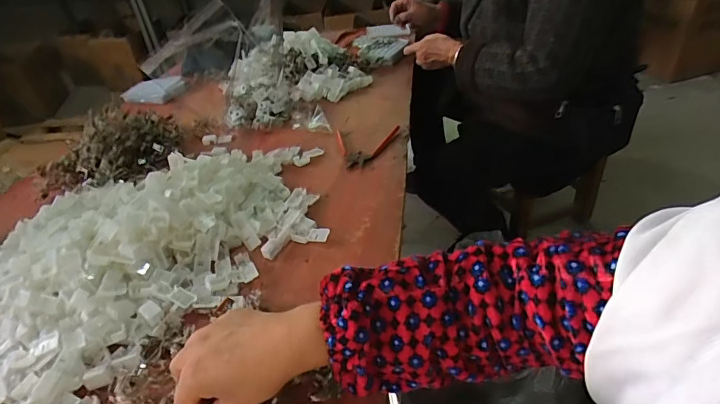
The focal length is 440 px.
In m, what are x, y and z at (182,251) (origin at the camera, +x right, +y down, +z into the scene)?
(-0.231, 0.065, 0.572)

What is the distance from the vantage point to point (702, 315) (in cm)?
23.1

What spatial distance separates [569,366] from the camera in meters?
0.326

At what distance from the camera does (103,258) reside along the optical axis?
526mm

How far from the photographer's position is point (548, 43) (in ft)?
2.682

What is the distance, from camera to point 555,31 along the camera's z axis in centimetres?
81.3

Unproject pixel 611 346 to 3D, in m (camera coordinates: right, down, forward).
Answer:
(0.157, 0.091, 0.275)

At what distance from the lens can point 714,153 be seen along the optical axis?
1641mm

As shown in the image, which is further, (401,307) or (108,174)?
(108,174)

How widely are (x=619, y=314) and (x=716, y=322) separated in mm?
48

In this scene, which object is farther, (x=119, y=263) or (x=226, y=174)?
(x=226, y=174)

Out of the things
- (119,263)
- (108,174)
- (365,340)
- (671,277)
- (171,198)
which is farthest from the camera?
(108,174)

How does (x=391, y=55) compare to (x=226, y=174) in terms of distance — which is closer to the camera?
(x=226, y=174)

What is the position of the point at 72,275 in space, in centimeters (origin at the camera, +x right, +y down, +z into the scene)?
(-33.1, 8.5, 50.7)

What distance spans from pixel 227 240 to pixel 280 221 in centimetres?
7.5

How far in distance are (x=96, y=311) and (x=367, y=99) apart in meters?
0.660

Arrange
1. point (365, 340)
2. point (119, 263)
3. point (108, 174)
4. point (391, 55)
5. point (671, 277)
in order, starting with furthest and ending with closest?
point (391, 55) → point (108, 174) → point (119, 263) → point (365, 340) → point (671, 277)

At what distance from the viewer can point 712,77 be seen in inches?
78.87

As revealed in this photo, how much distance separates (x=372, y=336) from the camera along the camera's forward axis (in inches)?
13.30

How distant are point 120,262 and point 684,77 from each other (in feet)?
8.435

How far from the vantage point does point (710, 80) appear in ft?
6.549

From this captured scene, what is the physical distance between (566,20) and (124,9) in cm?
246.6

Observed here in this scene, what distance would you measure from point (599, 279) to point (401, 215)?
34.6cm
